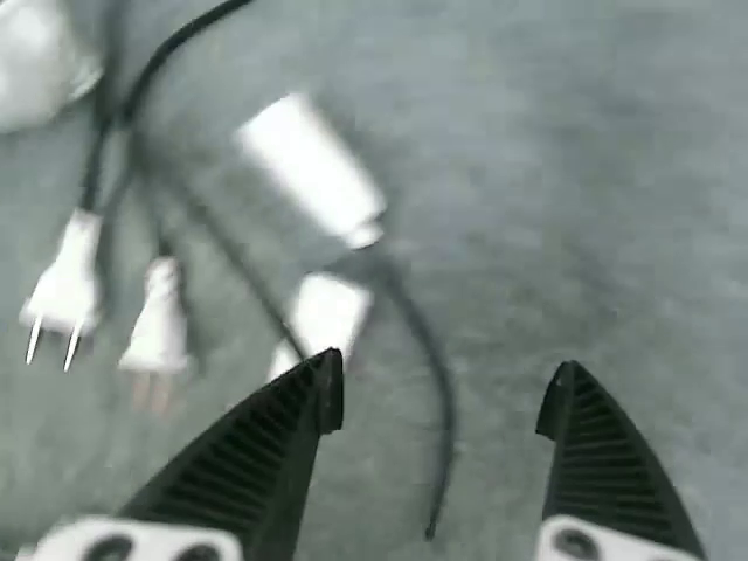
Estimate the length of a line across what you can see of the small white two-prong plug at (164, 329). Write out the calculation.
Real size ≈ 4.6 cm
Edges: (143, 398), (179, 283)
Size in pixels = √((179 − 143)² + (398 − 283)²) = 121 px
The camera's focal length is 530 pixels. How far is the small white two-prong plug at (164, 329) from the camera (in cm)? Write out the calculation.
Distance from the camera = focal length × real size / size in pixels = 530 × 4.6 / 121 = 20.1 cm
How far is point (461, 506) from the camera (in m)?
0.22
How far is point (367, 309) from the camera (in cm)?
20.8
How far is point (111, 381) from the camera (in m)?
0.20
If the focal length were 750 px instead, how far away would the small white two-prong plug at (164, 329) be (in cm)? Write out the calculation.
Distance from the camera = focal length × real size / size in pixels = 750 × 4.6 / 121 = 28.5 cm
